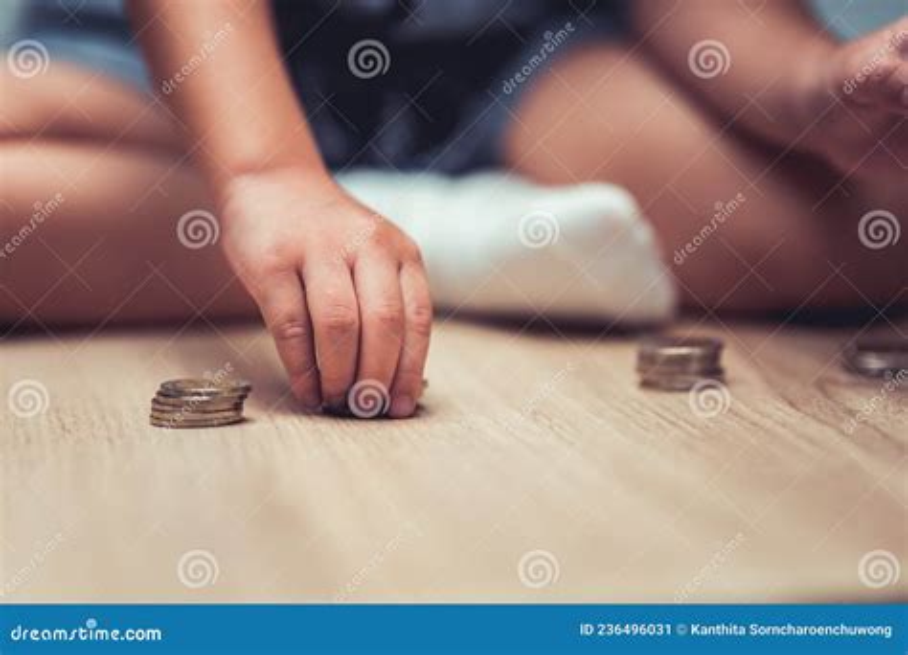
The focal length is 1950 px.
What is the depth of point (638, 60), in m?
0.755
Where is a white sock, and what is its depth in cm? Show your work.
Position in the image: (527, 244)
Endpoints: (340, 179), (673, 290)
Size in pixels = sqrt((673 - 340)^2 + (290 - 179)^2) = 351 px
Physical size ≈ 12.6 cm
Distance from the camera = focal length * physical size / size in pixels = 1950 * 12.6 / 351 = 70.0 cm
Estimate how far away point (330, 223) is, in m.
0.548
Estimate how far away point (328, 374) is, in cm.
53.9
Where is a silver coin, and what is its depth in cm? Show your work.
Position in the image: (196, 405)
Endpoints: (152, 403), (242, 405)
Size in pixels = sqrt((242 - 152)^2 + (405 - 403)^2) = 90 px
Physical size ≈ 2.5 cm
Distance from the camera = focal length * physical size / size in pixels = 1950 * 2.5 / 90 = 54.2 cm
